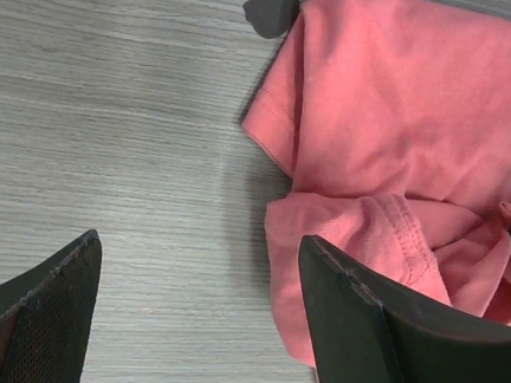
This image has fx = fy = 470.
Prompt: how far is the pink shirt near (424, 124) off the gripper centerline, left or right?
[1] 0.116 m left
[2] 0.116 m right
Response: [2]

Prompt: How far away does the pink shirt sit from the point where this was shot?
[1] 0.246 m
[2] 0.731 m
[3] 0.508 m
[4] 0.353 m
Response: [1]

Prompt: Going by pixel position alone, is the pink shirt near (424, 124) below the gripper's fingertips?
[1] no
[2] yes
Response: [1]

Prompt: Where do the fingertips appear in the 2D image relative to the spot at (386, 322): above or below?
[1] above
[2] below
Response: [1]

